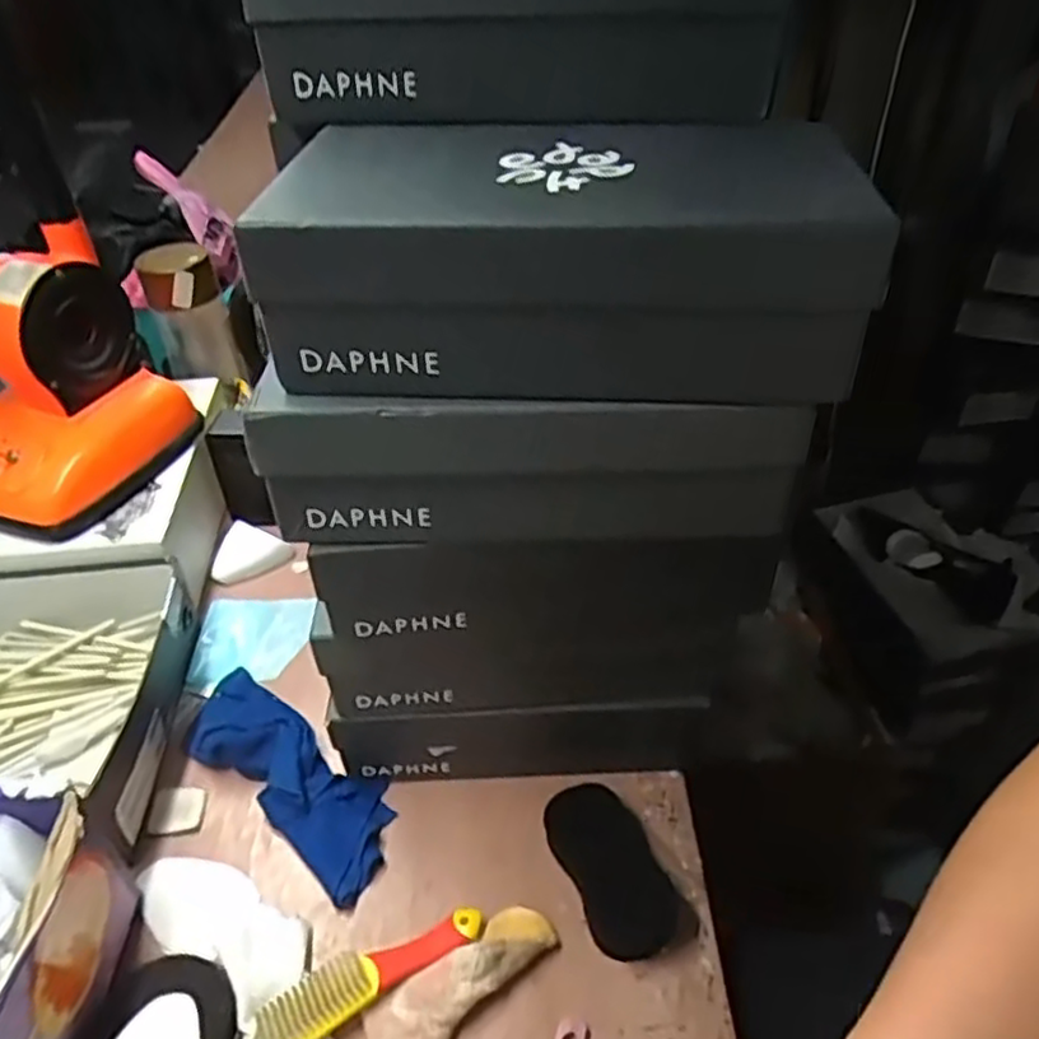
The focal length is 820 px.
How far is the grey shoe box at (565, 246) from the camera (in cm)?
44.6
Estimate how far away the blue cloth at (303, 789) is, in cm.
68.2
